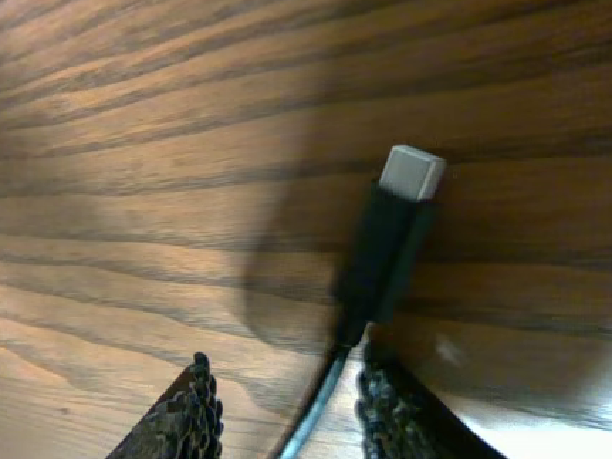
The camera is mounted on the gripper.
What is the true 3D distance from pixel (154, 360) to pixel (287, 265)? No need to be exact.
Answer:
59 mm
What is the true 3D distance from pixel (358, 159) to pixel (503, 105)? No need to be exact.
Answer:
24 mm
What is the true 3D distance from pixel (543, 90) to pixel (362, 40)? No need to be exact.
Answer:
28 mm
